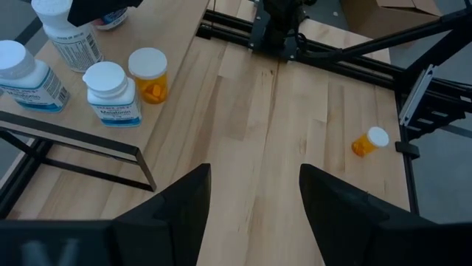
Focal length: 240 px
The breadth of the carried orange bottle at <148, 60> is about 37 millimeters.
The distance from the white bottle at <30, 82> to the carried orange bottle at <148, 60> is 126 millimeters.
A ruler laid along the carried orange bottle at <148, 60> would read about 72 millimeters.
The carried orange bottle at <148, 60> has a depth from the camera of 290 millimeters.
